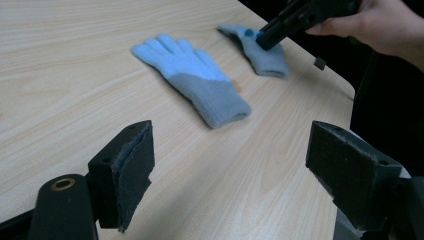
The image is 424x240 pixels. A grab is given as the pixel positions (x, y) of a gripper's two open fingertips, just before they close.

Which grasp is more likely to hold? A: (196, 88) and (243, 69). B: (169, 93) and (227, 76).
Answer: B

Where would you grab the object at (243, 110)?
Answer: [[171, 97], [227, 73]]

